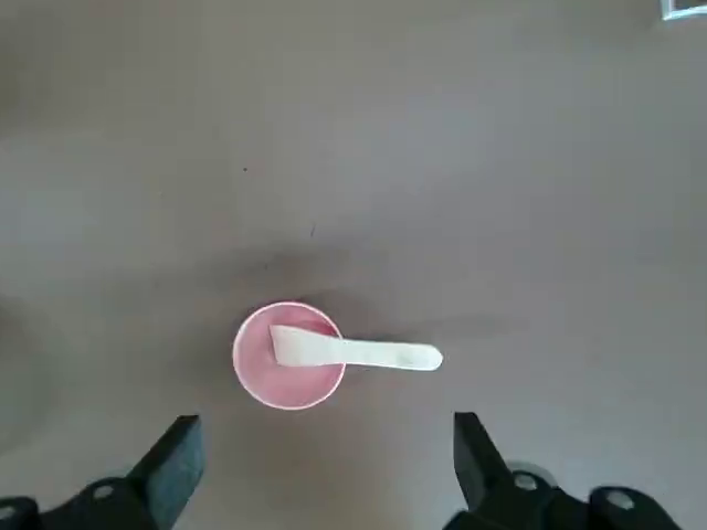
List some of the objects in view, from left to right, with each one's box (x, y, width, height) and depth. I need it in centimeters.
1. pink bowl: [232, 301, 114, 110]; 47.5 cm
2. white spatula: [270, 326, 173, 45]; 48.2 cm

